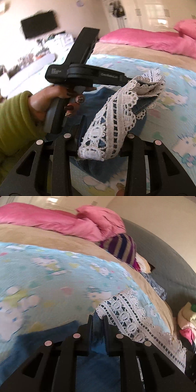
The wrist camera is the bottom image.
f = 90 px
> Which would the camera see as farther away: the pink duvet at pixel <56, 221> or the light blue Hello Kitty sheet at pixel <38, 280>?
My answer is the pink duvet.
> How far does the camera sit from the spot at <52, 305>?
The camera is 17.0 centimeters from the spot at <52, 305>.
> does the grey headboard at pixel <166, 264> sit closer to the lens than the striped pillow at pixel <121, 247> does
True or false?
false
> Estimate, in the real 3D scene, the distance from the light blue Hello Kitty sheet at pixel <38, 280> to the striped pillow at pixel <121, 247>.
I'd say 79.5 centimeters.
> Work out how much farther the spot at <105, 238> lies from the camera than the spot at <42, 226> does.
That's about 40.6 centimeters.
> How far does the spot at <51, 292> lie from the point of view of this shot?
Roughly 18.9 centimeters from the viewpoint.
